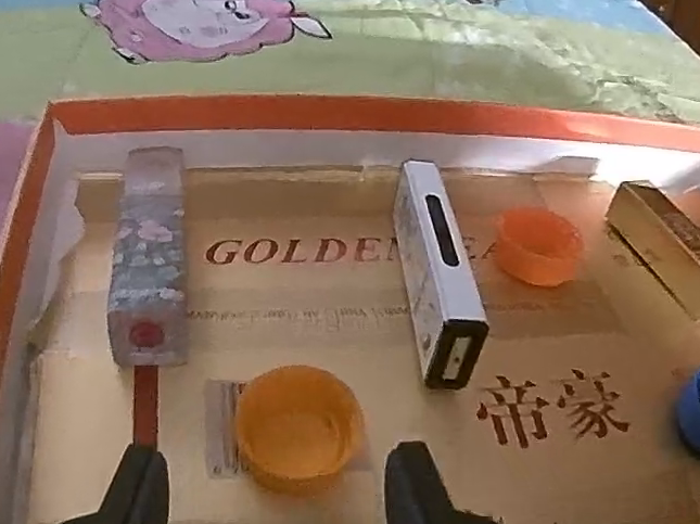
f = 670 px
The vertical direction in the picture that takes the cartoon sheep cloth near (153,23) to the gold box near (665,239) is down.
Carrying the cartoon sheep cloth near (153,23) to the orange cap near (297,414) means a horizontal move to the right in the frame.
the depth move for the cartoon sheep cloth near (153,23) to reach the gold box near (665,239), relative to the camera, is closer
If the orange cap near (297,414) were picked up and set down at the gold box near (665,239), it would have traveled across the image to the right.
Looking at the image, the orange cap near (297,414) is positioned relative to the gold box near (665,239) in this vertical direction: down.
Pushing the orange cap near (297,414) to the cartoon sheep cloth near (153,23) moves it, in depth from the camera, farther
